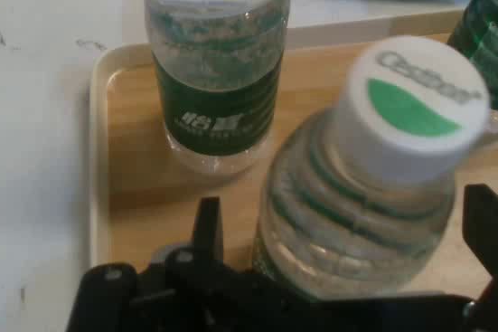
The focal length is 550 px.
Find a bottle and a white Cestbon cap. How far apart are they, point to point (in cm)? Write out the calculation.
Bottle: pixel (359, 191), depth ≈ 13.6 cm
White Cestbon cap: pixel (413, 108), depth ≈ 12.0 cm
Offset across the image ≈ 2.2 cm
Depth offset = 13.6 - 12.0 = 1.6 cm
Straight-line distance = √(offset across the image² + depth offset²) = √(2.2² + 1.6²) = 2.7 cm
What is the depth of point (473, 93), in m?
0.122
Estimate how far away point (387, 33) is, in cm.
36.6
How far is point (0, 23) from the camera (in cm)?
37.2
